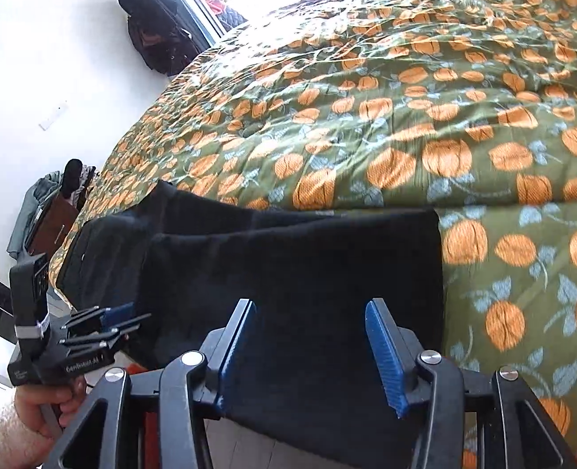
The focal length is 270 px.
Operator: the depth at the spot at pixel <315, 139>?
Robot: Its depth is about 305 mm.
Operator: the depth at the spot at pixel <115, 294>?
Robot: Its depth is about 324 mm.
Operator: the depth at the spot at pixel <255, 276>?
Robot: Its depth is about 215 mm.
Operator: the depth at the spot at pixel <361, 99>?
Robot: Its depth is about 328 mm.
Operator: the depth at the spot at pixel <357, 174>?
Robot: Its depth is about 235 mm.
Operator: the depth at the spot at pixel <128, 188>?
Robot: Its depth is about 550 mm.
